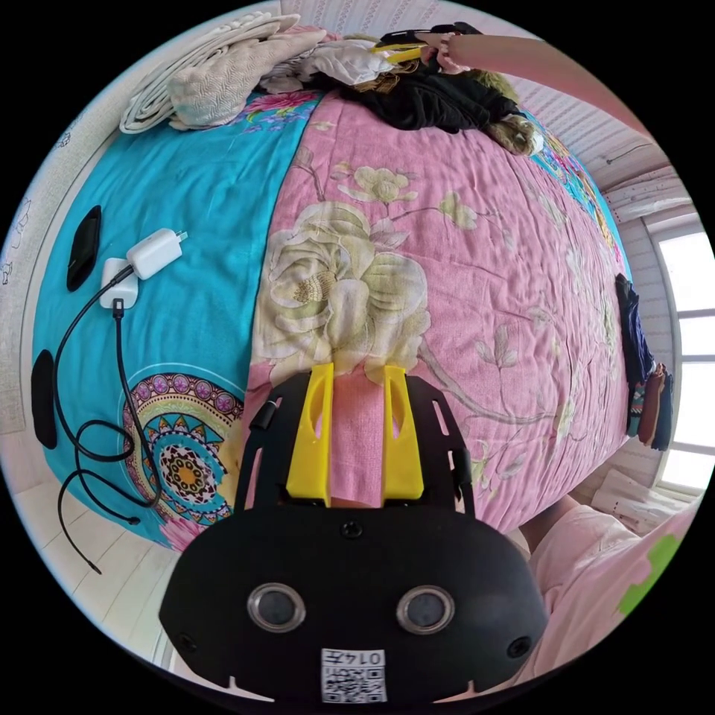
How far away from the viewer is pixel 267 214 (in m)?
0.130

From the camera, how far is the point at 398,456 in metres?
0.071

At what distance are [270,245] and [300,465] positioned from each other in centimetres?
14.7

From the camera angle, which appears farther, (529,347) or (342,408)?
(529,347)

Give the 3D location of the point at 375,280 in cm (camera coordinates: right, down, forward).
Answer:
(1.1, -6.1, 14.4)

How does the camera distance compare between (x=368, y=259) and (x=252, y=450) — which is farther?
(x=368, y=259)

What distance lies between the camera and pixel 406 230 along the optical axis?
15.0 cm

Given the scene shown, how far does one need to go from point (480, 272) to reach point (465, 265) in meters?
0.018

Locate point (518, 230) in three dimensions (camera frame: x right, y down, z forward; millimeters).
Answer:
(190, -163, 178)

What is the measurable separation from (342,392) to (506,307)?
0.175m

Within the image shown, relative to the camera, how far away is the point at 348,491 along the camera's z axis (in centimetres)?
13.1

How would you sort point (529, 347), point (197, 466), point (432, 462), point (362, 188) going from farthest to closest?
point (529, 347) > point (362, 188) > point (197, 466) > point (432, 462)

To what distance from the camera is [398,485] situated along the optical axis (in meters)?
0.062

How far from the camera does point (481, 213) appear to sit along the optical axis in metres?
0.165

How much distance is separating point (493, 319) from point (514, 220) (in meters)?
0.152

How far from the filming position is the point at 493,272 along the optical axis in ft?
0.550

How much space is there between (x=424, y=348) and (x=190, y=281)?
18.5 cm

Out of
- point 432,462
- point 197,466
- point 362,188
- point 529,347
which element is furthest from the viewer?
point 529,347

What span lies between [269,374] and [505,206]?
31.3cm

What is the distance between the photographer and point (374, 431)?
13.5 cm

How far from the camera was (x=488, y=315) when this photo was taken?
16.6cm

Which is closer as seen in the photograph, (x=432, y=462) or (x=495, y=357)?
(x=432, y=462)

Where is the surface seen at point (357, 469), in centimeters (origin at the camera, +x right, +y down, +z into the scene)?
(-0.2, 7.1, 13.2)
